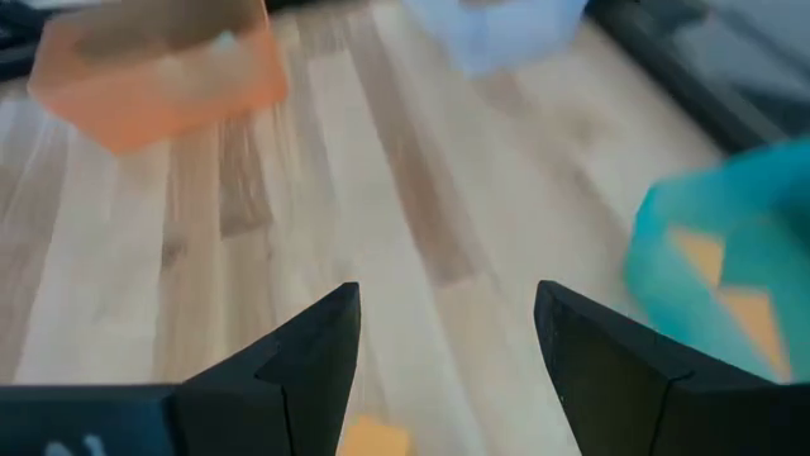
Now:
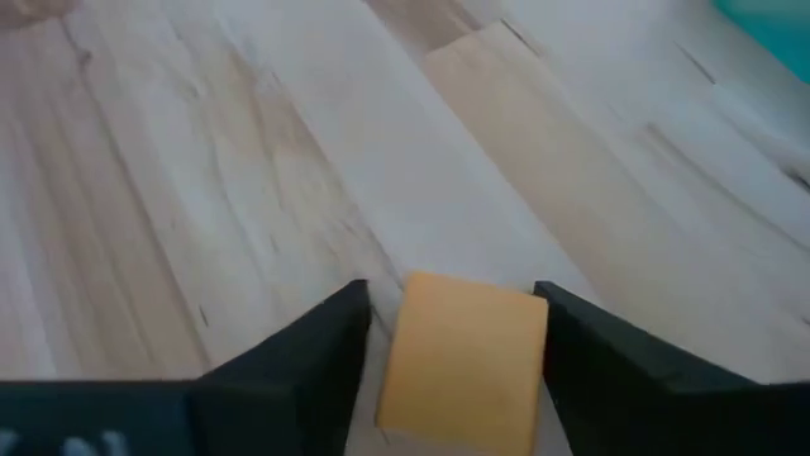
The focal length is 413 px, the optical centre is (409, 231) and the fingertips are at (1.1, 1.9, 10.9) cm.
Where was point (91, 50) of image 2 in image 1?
[274, 250]
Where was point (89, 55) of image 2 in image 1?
[271, 254]
